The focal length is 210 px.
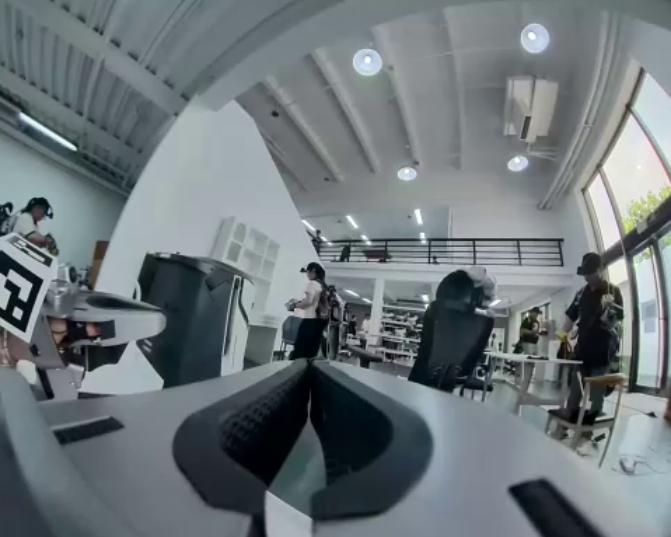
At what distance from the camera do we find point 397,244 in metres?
6.71

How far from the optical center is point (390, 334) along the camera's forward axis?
20.152 feet

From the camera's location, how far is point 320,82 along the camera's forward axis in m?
4.10

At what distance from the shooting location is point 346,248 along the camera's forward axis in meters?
7.20

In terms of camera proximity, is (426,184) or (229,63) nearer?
(229,63)

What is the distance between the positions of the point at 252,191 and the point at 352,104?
4062 mm

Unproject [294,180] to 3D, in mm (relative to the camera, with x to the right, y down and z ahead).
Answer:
(-1476, -3297, 7331)

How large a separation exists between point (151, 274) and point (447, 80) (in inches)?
247.78

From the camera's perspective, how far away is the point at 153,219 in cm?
117.1

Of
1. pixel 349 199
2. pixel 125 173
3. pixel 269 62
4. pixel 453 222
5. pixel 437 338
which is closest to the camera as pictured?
pixel 437 338

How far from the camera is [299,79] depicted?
158.40 inches

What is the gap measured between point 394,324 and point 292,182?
6.01 m

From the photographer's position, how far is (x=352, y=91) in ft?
14.45

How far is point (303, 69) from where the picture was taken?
3.77 metres

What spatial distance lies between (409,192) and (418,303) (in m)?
3.63

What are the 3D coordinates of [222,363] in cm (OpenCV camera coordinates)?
(-76.1, 67.0, 126.2)

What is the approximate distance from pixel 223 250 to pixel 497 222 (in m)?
6.80

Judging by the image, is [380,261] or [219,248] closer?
[219,248]

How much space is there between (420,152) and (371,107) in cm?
204.6

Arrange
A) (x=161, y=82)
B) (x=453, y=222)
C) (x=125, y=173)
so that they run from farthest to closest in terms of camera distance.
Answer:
(x=453, y=222)
(x=125, y=173)
(x=161, y=82)

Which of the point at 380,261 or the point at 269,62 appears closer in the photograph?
the point at 269,62

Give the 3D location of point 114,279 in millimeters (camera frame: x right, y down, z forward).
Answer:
(-1432, 101, 944)

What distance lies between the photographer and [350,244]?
23.809 ft
